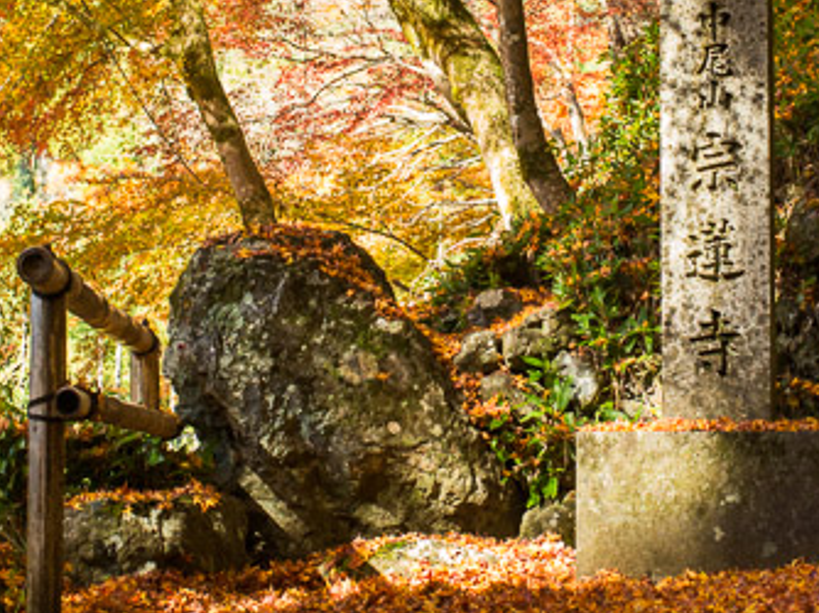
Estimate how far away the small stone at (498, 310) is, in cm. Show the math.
Edges: (466, 316), (521, 296)
Real size ~ 33.9 cm
Apparent size = sqrt((521 - 466)**2 + (316 - 296)**2) = 59 px
Focal length ~ 1350 px
Distance = focal length * real size / apparent size = 1350 * 33.9 / 59 = 775.7 cm
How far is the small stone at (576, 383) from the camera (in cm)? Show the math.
Edges: (566, 349), (590, 409)
Real size ~ 33.3 cm
Apparent size = sqrt((590 - 566)**2 + (409 - 349)**2) = 65 px
Distance = focal length * real size / apparent size = 1350 * 33.3 / 65 = 691.6 cm
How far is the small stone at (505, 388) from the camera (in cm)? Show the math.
Edges: (478, 392), (524, 392)
Real size ~ 24.4 cm
Apparent size = 524 - 478 = 46 px
Distance = focal length * real size / apparent size = 1350 * 24.4 / 46 = 716.1 cm
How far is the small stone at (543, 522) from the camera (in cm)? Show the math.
Edges: (519, 526), (575, 526)
Real size ~ 28.1 cm
Apparent size = 575 - 519 = 56 px
Distance = focal length * real size / apparent size = 1350 * 28.1 / 56 = 677.4 cm
